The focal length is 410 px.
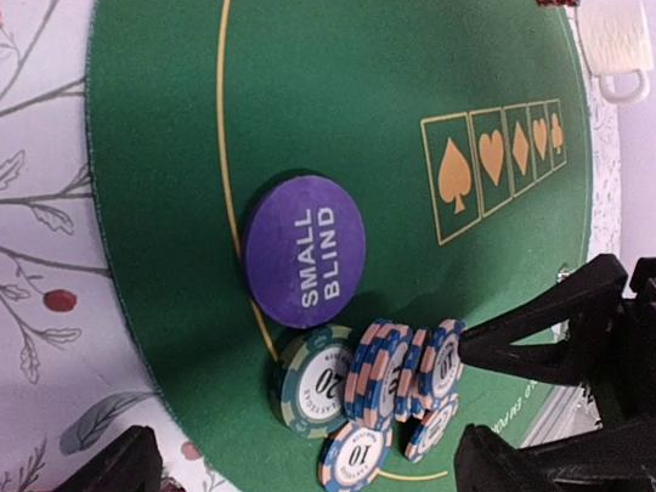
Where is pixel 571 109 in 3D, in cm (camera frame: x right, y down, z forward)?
(23.2, -12.7, 33.3)

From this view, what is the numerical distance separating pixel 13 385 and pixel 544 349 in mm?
201

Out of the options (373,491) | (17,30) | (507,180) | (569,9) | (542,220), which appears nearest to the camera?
(17,30)

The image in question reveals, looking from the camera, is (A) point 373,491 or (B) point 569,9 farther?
(B) point 569,9

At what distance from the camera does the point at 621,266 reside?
14.3cm

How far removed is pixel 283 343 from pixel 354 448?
6.0 cm

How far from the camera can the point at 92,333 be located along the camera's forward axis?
0.089m

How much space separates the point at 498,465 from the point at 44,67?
134 mm

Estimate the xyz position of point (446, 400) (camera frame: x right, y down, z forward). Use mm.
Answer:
(54, 70, 174)

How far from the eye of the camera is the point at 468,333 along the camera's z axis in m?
0.162

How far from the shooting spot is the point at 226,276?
0.111 meters

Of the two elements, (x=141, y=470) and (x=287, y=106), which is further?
(x=287, y=106)

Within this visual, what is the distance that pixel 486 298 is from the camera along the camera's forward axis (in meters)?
0.220

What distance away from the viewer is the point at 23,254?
7.6cm

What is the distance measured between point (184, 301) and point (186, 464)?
5.2 centimetres

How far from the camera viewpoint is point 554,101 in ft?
0.967

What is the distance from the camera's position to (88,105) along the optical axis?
0.268 ft

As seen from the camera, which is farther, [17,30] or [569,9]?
[569,9]

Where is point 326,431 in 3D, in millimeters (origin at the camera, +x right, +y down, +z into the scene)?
(0, 64, 134)

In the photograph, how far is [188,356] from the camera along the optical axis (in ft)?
0.342

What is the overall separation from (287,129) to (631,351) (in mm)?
169

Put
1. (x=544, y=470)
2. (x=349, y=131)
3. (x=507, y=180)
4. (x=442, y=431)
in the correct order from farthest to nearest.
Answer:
1. (x=507, y=180)
2. (x=442, y=431)
3. (x=349, y=131)
4. (x=544, y=470)
